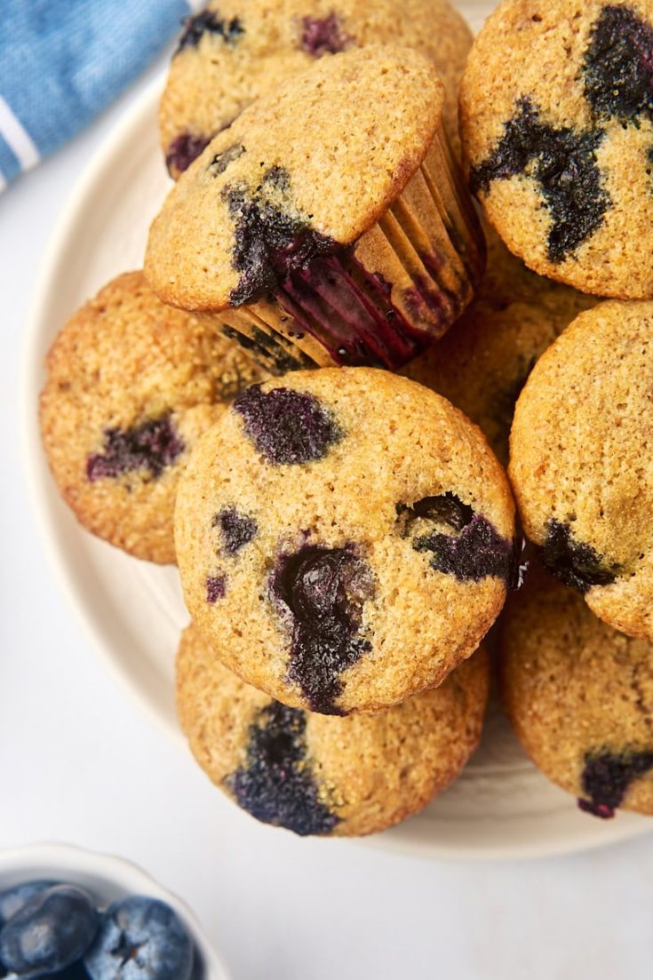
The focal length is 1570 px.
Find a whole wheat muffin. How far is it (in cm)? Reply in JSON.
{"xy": [342, 538], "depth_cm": 31.9}
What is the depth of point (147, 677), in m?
0.431
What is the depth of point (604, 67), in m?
0.324
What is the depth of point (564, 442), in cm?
32.4
